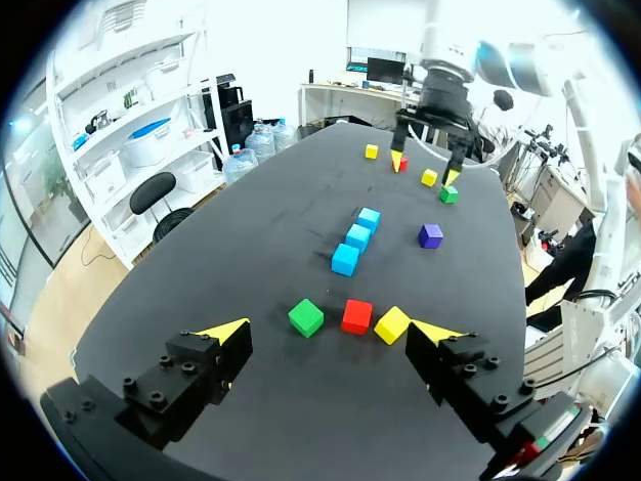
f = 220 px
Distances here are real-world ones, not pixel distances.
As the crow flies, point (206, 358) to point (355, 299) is 238 mm.
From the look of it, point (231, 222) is 384 mm from the camera.
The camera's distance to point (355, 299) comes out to 279 mm.
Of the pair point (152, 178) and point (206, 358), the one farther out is point (152, 178).
